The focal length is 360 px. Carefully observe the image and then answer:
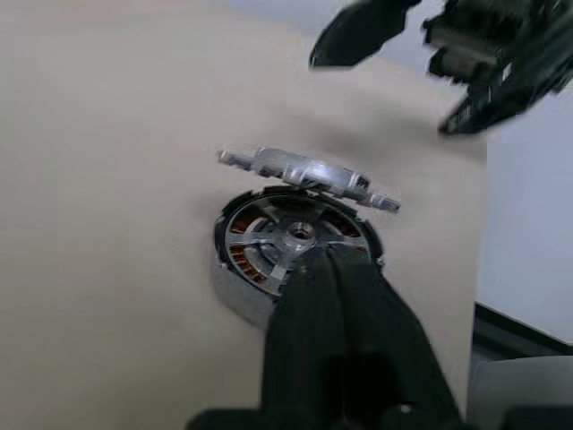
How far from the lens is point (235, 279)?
0.485 ft

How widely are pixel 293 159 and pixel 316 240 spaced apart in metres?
0.04

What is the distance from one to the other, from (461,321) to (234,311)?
12.0 centimetres

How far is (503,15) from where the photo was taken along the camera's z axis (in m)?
0.16

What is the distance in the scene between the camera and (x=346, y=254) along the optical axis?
0.279 feet

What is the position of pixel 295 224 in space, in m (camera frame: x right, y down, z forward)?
(0.003, 0.004, 0.178)

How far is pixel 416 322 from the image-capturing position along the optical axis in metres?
0.07

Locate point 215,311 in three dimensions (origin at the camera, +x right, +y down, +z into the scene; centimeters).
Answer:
(-3.3, 4.3, 16.3)

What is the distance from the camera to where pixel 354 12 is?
0.18 m

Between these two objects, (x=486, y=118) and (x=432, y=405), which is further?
(x=486, y=118)

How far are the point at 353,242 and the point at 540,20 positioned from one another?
12.5 cm

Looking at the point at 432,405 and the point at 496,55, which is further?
the point at 496,55

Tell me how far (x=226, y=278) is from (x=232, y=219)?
1.23 inches

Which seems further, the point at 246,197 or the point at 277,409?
the point at 246,197

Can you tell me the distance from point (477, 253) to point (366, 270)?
0.19 metres

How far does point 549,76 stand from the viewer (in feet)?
0.49

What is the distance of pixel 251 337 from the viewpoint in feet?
0.51

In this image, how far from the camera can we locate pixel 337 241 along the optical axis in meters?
0.17

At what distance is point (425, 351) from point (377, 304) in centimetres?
1.2

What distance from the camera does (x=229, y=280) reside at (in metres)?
0.15

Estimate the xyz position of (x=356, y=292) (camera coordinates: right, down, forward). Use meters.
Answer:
(0.014, 0.015, 0.070)
